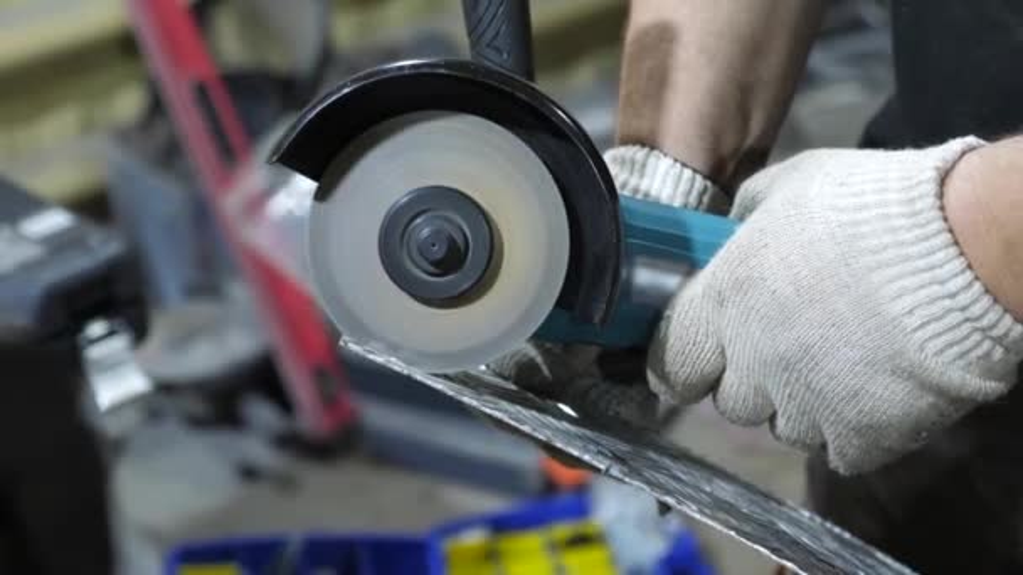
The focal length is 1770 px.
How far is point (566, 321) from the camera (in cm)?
81.2
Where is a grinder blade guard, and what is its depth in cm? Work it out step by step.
Position in the image: (455, 212)
Endpoints: (293, 128), (613, 296)
Size in the image = sqrt((613 - 293)^2 + (296 - 128)^2) = 361 px
Physical size: about 15.8 cm
Depth = focal length * physical size / size in the image = 1770 * 15.8 / 361 = 77.5 cm
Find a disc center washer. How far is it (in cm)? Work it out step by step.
Position in the image: (436, 246)
Endpoints: (416, 189), (458, 305)
Size in the image = sqrt((458 - 416)^2 + (305 - 189)^2) = 123 px
Physical size: about 5.4 cm
Depth = focal length * physical size / size in the image = 1770 * 5.4 / 123 = 77.7 cm
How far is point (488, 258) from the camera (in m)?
0.766
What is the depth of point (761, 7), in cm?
95.8
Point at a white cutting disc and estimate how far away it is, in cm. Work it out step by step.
Position in the image: (471, 175)
Endpoints: (313, 212), (566, 266)
Size in the image = sqrt((566 - 313)^2 + (266 - 212)^2) = 259 px
Physical size: about 11.3 cm
Depth = focal length * physical size / size in the image = 1770 * 11.3 / 259 = 77.2 cm
